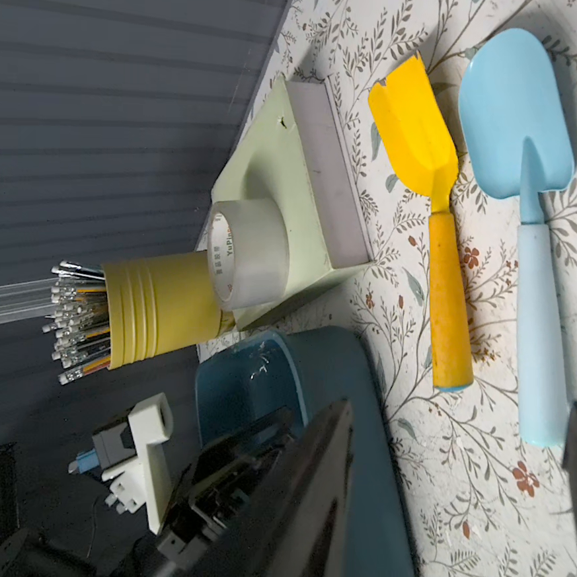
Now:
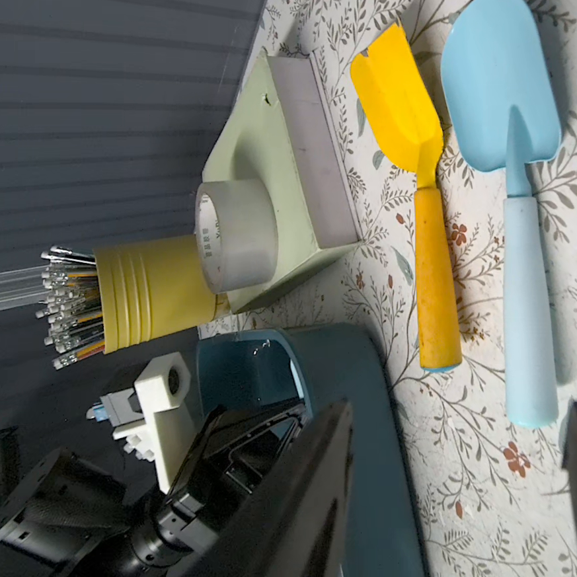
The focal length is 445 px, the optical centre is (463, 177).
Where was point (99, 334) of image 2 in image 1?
[105, 350]
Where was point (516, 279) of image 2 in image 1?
[529, 302]
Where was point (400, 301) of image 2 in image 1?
[411, 321]
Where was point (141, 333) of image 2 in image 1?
[147, 349]
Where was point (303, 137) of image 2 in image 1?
[318, 160]
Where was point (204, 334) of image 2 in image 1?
[205, 353]
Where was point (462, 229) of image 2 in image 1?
[474, 252]
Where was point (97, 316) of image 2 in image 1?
[104, 331]
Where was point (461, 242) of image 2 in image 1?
[473, 265]
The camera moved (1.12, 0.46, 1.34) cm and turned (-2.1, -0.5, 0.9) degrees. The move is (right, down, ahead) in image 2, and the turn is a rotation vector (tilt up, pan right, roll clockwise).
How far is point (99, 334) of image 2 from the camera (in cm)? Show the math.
In image 1: (105, 350)
Lens distortion: small, but non-square pixels can throw off triangulation
Depth ≈ 48.2 cm
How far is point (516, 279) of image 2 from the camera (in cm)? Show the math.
In image 1: (529, 302)
Lens distortion: small, but non-square pixels can throw off triangulation
Depth ≈ 22.1 cm
